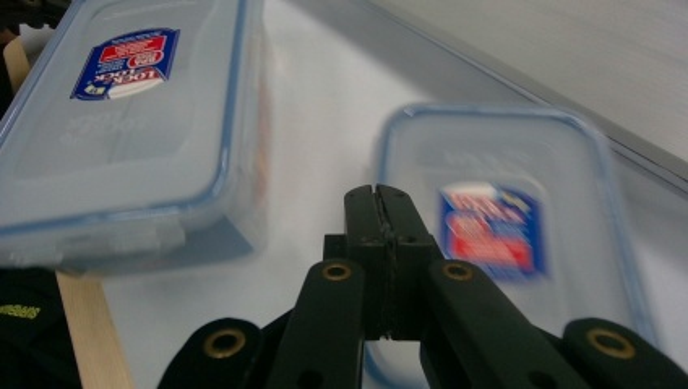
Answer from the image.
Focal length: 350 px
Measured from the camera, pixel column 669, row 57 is 208 mm away.
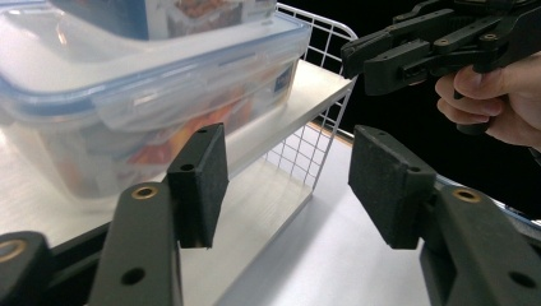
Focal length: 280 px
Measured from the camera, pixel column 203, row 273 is 310 mm away.
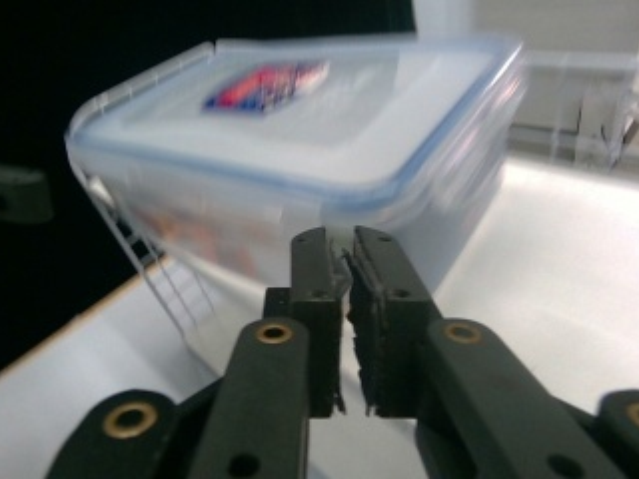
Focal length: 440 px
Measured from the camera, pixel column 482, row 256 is 457 mm away.
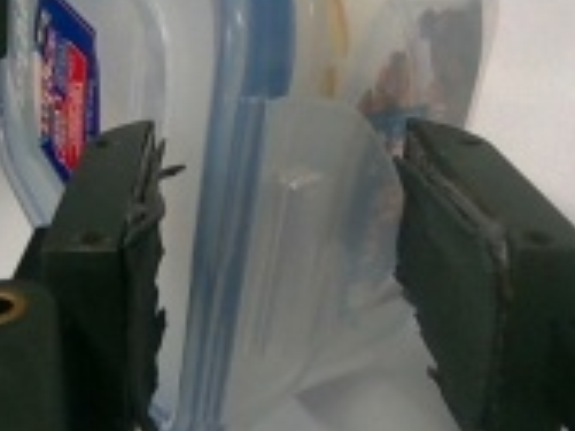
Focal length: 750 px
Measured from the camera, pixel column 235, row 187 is 91 mm away.
